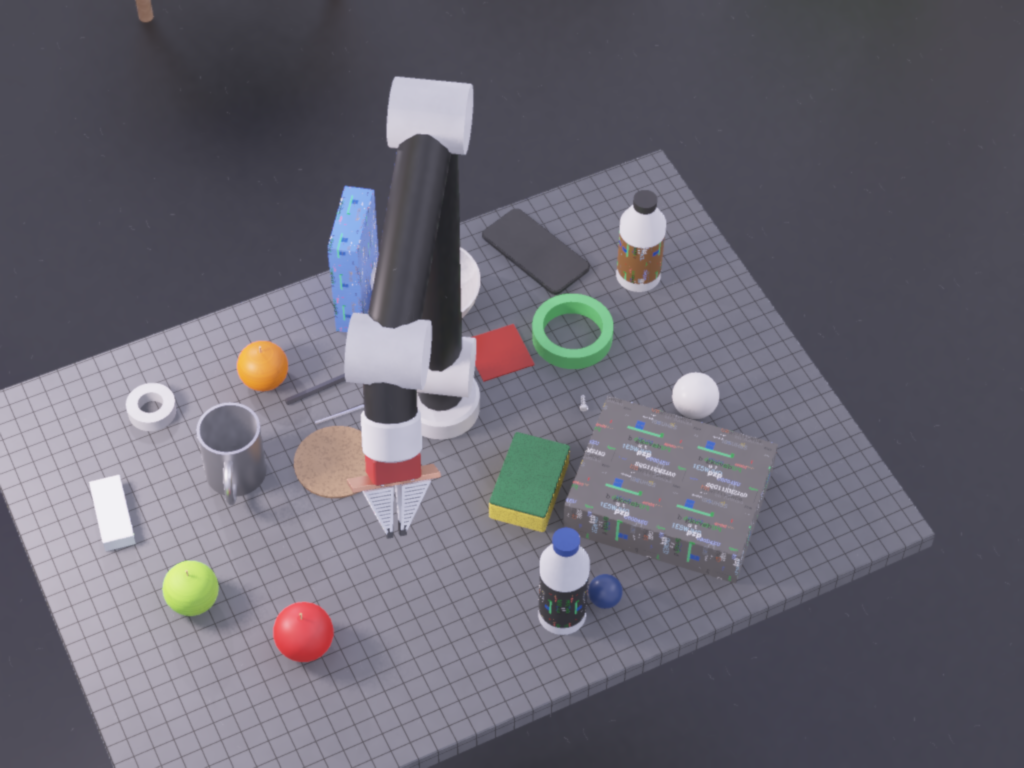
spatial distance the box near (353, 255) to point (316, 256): 1.2 m.
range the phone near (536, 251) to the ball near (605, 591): 0.5 m.
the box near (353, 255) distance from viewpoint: 2.5 m.
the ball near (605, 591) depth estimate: 2.4 m.
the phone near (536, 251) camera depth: 2.7 m.
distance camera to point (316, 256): 3.7 m.
